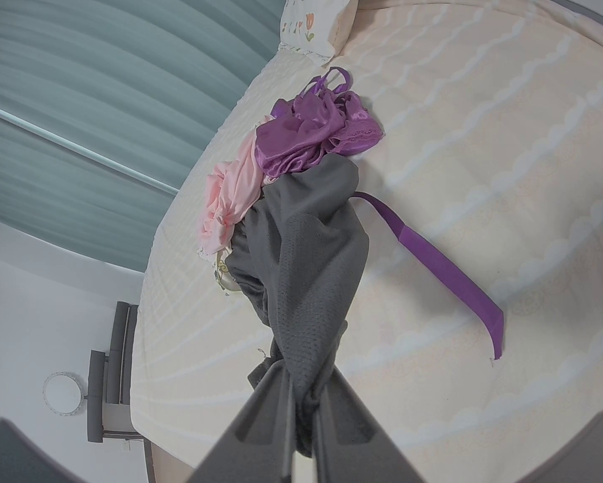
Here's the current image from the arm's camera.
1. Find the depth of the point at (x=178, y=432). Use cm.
~39.7 cm.
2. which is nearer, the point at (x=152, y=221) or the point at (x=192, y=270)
The point at (x=192, y=270).
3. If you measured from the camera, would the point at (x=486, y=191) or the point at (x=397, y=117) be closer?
The point at (x=486, y=191).
